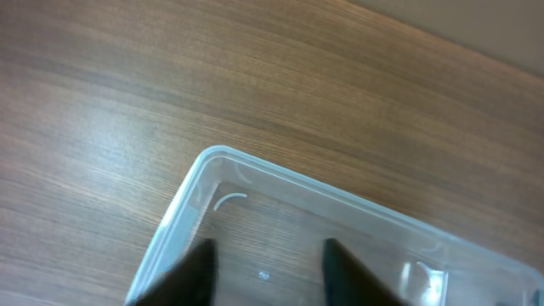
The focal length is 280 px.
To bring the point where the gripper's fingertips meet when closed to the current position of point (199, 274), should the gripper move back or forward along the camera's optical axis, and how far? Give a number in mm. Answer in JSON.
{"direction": "back", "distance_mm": 23}

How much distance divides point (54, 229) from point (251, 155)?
21.4 cm

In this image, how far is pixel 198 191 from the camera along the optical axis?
1.003ft

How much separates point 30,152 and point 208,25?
0.831ft

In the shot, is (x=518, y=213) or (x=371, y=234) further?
(x=518, y=213)

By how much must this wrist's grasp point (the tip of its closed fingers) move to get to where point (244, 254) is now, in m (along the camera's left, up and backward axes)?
(0.030, -0.074, -0.200)

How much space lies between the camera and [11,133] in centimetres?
29.4

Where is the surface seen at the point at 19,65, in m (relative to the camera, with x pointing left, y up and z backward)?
(0.294, 0.101, -0.316)

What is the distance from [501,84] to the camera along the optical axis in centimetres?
40.9

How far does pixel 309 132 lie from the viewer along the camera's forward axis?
0.34 m

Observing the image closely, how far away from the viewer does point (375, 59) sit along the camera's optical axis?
0.39 meters

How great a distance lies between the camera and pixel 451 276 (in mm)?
321

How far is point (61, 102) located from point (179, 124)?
13.4 centimetres

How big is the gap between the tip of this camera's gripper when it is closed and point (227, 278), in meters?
0.22

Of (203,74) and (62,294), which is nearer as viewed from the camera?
(62,294)

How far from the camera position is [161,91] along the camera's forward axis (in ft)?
1.09

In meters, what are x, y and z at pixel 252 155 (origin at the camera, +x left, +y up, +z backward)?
(0.025, -0.003, -0.325)

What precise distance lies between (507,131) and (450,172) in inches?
4.71

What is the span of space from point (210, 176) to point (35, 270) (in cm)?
18.8

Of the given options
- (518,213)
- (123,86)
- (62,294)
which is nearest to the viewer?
(62,294)

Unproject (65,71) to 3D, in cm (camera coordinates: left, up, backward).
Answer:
(24.4, 9.6, -32.1)

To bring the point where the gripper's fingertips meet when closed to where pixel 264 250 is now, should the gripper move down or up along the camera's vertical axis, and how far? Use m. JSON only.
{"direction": "down", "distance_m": 0.071}

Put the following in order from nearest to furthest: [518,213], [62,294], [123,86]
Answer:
[62,294] < [123,86] < [518,213]

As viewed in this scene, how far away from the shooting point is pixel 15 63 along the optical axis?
316 mm

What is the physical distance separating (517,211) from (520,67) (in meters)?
0.23

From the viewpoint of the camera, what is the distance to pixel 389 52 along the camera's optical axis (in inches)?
15.54

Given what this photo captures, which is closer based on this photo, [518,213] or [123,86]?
[123,86]
